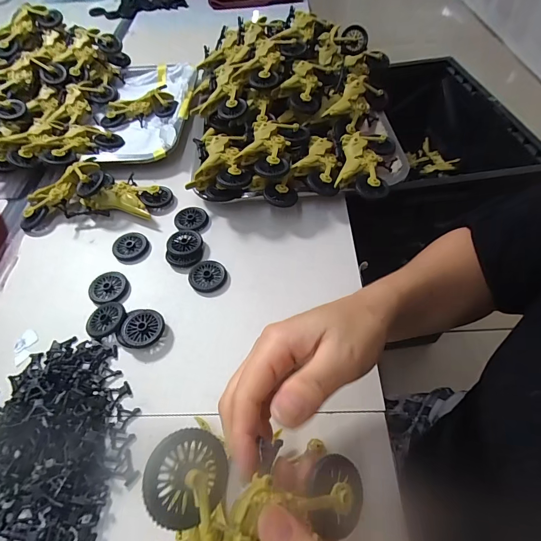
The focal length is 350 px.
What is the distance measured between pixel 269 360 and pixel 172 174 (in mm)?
361

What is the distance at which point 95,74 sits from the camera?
58.4 cm

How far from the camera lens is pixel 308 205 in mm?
426

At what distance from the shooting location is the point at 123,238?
39.6 centimetres

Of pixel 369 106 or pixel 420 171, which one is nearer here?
pixel 369 106

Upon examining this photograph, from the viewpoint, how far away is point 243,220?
0.418 m

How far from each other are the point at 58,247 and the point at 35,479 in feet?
0.790

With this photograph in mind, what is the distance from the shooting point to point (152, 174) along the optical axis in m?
0.476

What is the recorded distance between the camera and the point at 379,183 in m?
0.391

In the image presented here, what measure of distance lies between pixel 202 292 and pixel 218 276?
2.3 cm

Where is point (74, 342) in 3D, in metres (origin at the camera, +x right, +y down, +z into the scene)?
(-0.181, 0.067, 0.328)

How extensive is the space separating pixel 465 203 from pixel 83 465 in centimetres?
66.7

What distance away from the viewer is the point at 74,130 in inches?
18.83

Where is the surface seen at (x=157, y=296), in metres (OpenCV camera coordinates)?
(-0.114, 0.026, 0.357)

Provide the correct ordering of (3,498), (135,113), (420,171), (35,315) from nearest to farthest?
(3,498), (35,315), (135,113), (420,171)

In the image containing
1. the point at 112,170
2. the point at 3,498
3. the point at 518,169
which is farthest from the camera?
the point at 518,169

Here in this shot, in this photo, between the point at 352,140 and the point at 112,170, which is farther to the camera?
the point at 112,170

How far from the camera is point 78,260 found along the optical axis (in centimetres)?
38.9

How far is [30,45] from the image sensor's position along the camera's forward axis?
1.895 ft

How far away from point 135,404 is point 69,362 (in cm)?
7.2

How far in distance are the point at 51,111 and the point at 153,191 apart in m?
0.275

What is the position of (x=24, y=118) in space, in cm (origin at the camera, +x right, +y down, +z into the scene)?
(-34.1, -21.0, 49.2)

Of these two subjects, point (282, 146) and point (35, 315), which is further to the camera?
point (282, 146)
